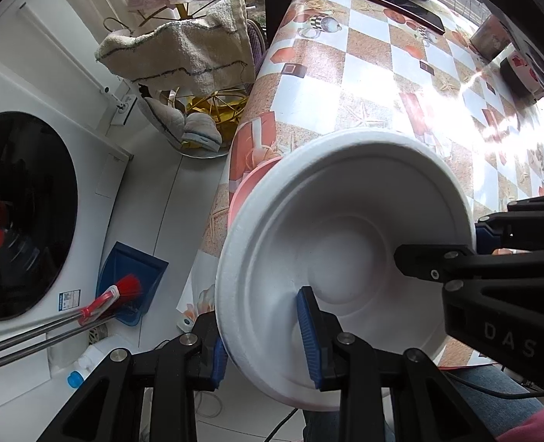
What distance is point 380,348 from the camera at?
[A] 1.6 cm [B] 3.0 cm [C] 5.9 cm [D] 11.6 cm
D
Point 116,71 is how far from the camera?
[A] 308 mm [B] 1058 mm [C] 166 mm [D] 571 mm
A
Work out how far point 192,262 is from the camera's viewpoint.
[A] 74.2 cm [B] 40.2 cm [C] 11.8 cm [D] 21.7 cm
A
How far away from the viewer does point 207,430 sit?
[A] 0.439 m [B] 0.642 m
B
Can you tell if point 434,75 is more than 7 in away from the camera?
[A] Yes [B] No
A
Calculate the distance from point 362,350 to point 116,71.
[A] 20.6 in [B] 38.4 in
A
